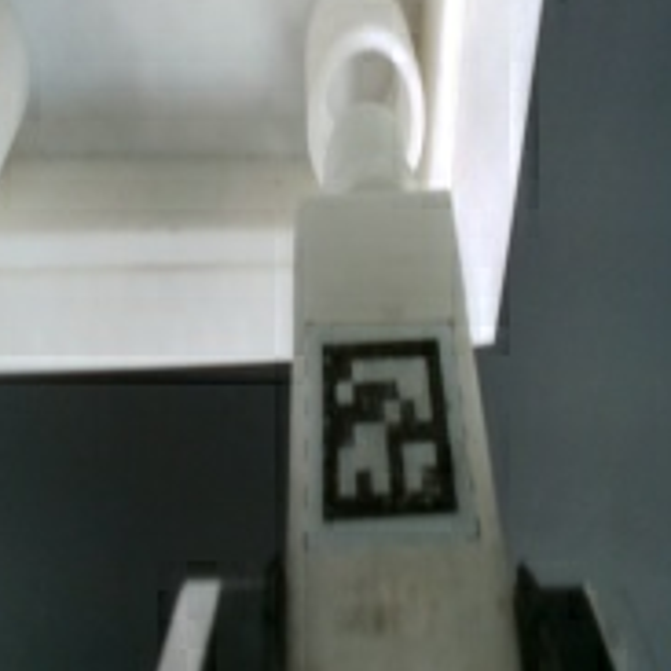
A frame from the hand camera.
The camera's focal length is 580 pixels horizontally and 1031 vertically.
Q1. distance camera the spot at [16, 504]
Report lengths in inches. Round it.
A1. Approximately 10 inches.

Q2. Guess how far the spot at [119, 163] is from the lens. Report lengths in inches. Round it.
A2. Approximately 8 inches.

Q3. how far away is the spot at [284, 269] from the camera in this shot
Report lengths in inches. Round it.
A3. Approximately 7 inches.

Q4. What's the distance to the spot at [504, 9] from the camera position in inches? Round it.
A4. Approximately 6 inches.

